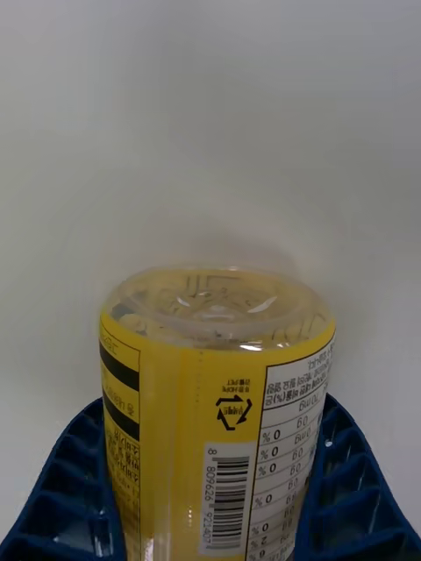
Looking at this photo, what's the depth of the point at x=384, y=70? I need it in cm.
The camera is 10.0 cm from the point at x=384, y=70.
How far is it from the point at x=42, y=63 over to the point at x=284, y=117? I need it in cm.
Best guess: 8.6 cm.
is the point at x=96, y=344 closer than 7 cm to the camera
No.
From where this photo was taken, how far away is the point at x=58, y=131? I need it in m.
Estimated at 0.125 m.
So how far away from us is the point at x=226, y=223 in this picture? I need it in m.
I'd estimate 0.122 m.
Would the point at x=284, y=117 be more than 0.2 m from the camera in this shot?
No.
